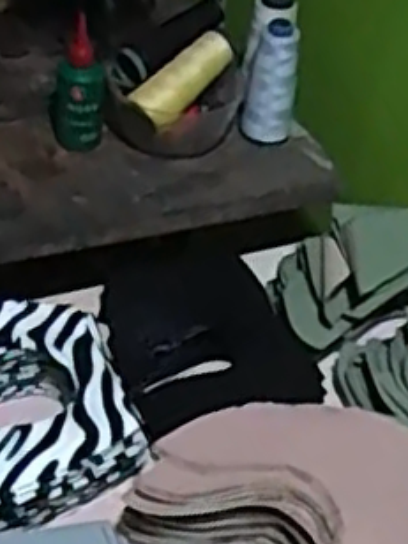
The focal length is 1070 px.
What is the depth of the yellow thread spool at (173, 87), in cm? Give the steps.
Endpoints: (144, 114), (229, 44)
Actual span ~ 9.9 cm
Apparent span = sqrt((229 - 144)**2 + (114 - 44)**2) = 110 px
Distance = focal length * actual span / apparent span = 1070 * 9.9 / 110 = 96.3 cm
